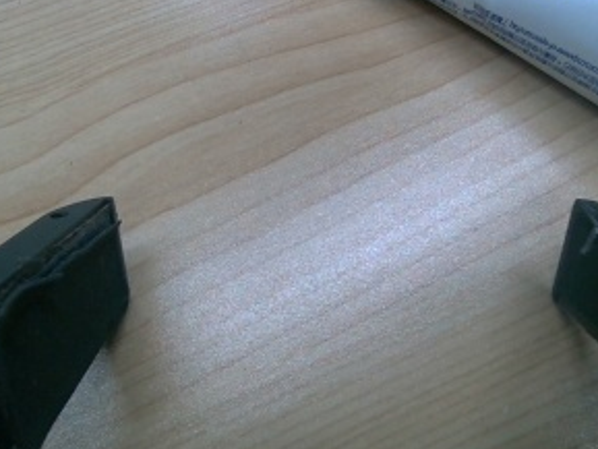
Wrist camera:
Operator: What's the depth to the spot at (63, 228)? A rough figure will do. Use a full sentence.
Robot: The estimated depth of the spot at (63, 228) from the camera is 3 inches.
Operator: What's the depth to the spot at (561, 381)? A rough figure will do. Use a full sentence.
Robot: The estimated depth of the spot at (561, 381) from the camera is 4 inches.
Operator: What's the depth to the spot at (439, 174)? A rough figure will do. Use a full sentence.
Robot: The estimated depth of the spot at (439, 174) from the camera is 4 inches.
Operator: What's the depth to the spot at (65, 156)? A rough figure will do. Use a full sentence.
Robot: The estimated depth of the spot at (65, 156) from the camera is 4 inches.
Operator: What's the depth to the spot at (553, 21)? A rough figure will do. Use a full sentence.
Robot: The estimated depth of the spot at (553, 21) from the camera is 4 inches.
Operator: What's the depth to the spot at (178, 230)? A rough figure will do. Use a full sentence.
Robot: The estimated depth of the spot at (178, 230) from the camera is 4 inches.
